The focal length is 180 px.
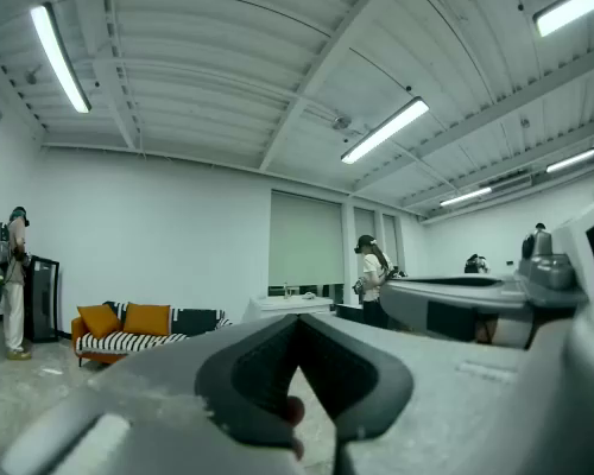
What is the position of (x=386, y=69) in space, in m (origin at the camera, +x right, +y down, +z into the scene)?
(0.749, -1.355, 1.022)

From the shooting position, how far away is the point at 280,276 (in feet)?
8.561

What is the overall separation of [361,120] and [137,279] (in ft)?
10.244

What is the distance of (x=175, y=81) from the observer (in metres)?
1.092

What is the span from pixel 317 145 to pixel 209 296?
7.734 ft

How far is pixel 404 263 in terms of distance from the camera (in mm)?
3807

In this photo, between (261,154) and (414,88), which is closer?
(414,88)

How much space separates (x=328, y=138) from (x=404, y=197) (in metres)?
2.527

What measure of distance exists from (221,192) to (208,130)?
2.767ft

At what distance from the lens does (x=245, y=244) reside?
7.731ft

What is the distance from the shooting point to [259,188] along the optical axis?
2.553m

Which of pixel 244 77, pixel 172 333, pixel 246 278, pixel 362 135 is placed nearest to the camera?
pixel 244 77

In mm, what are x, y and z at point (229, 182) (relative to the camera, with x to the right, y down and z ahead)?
(-951, -777, 2364)

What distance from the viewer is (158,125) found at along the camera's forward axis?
157.3cm

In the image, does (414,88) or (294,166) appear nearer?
(414,88)

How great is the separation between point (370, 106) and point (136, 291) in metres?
3.263

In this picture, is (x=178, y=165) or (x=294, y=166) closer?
(x=178, y=165)

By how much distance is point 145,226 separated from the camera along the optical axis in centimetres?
180.4

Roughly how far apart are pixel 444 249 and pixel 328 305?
3780 mm

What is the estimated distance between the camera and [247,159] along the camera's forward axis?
92.34 inches

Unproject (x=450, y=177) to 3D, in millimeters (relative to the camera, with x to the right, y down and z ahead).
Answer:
(2784, -1031, 2560)

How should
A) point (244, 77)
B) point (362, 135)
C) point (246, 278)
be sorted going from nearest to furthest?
point (244, 77) < point (362, 135) < point (246, 278)

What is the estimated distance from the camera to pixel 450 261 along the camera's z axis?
374.1 centimetres
